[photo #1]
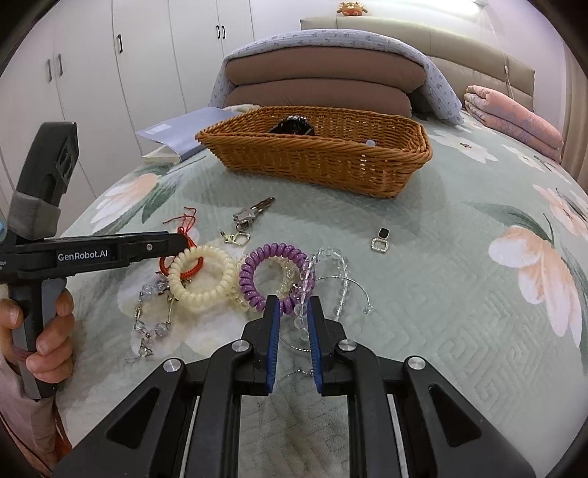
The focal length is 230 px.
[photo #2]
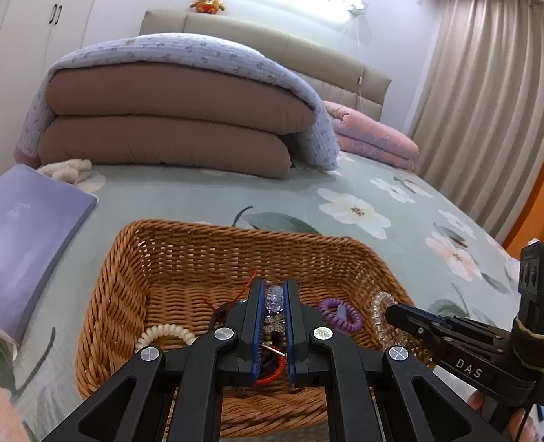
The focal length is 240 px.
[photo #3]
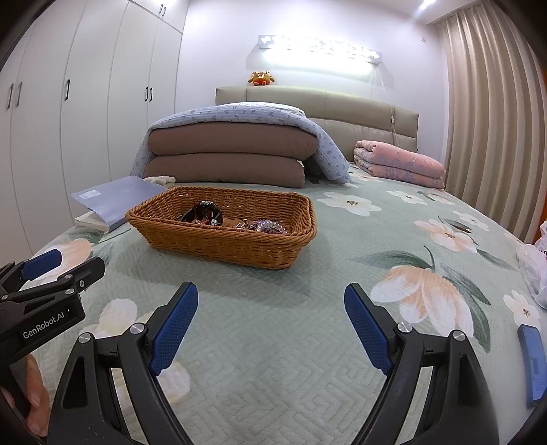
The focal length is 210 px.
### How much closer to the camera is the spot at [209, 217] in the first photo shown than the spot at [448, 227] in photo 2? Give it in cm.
45.2

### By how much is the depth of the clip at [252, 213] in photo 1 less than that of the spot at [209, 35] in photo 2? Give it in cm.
91.8

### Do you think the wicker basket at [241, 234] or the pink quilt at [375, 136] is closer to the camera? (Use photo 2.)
wicker basket

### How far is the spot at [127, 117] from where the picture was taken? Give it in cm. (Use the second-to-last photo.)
39.6

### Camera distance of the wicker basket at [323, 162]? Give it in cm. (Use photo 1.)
21.8

